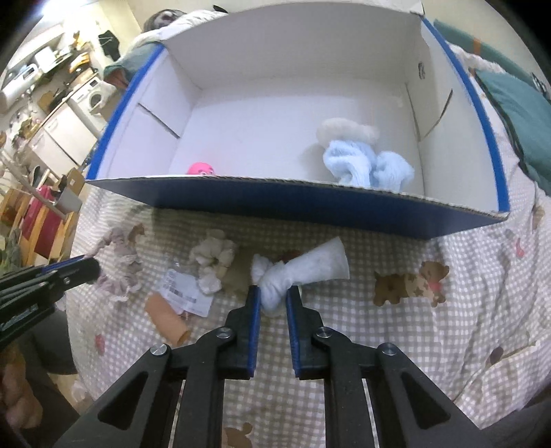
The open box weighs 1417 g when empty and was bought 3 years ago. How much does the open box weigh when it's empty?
The open box weighs 1417 g when empty.
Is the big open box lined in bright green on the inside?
No, its inside is white.
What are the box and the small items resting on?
A patterned, quilted-looking fabric cover.
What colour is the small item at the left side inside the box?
Pink.
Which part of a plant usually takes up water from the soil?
The roots.
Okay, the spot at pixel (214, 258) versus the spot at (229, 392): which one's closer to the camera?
spot at (229, 392)
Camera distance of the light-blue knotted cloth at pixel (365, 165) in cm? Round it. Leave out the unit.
14
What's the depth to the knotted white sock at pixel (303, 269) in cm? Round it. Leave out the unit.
13
